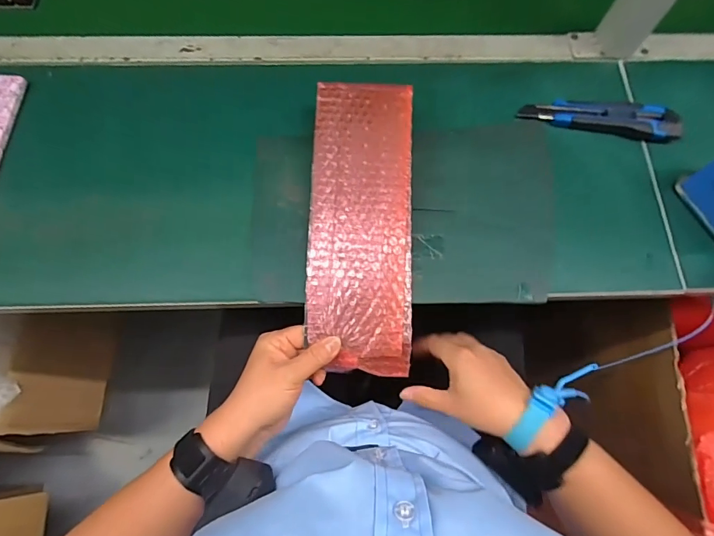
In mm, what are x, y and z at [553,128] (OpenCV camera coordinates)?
(230, -163, 482)

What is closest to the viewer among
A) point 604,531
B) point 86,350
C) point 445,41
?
point 604,531

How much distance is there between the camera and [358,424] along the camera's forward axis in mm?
407

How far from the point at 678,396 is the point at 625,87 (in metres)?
0.412

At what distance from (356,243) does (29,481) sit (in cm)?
109.2

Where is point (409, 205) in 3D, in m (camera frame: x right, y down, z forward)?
(0.054, -0.064, 0.423)

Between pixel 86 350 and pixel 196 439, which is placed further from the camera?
pixel 86 350

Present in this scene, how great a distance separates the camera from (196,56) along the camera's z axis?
50.4 cm

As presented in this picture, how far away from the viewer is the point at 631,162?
47.1cm

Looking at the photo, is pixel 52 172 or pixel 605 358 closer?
pixel 52 172

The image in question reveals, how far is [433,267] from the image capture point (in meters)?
0.427

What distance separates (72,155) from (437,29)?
2.493 feet

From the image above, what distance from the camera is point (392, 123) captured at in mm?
436

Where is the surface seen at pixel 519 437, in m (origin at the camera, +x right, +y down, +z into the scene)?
(0.153, 0.160, 0.388)

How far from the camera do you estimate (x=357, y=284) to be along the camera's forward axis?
406 millimetres

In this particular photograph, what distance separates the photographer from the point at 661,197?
46.1cm

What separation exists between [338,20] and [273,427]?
2.792 feet

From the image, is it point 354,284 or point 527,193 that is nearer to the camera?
point 354,284

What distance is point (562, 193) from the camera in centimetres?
45.9

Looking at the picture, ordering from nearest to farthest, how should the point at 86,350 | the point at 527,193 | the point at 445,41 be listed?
the point at 527,193 < the point at 445,41 < the point at 86,350

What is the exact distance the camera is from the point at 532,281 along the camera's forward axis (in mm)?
423

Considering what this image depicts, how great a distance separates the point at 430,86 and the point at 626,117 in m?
0.228

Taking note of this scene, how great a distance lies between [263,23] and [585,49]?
63.0cm
